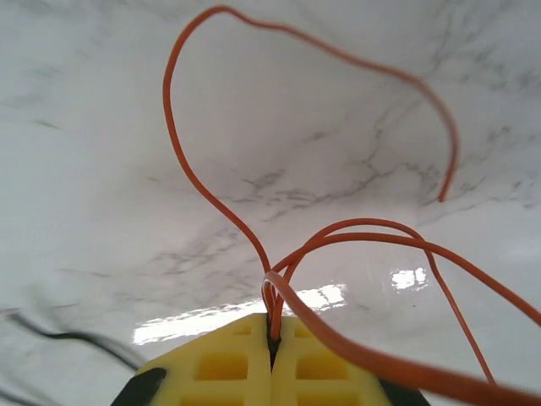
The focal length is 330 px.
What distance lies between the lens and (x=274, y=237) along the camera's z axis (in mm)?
143

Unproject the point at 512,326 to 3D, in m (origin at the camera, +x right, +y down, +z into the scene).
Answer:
(0.104, 0.052, 0.141)

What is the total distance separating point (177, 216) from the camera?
0.476 ft

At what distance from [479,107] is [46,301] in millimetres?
209

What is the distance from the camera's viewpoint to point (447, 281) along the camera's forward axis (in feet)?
0.46

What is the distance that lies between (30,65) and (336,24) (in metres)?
0.12

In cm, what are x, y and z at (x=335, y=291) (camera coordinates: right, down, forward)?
(2.8, 3.7, 14.6)

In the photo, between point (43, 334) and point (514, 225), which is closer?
point (514, 225)

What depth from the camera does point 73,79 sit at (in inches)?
5.37

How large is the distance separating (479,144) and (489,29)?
0.04 meters

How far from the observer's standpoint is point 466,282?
0.14m

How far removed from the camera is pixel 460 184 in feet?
0.43

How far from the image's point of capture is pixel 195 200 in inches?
5.62

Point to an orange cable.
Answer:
[272,312]

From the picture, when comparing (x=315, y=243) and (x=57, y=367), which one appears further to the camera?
(x=57, y=367)

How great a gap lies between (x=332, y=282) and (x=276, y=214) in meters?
0.04

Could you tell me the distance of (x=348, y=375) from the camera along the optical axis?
6.5 centimetres

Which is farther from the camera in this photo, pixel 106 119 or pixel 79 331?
pixel 79 331
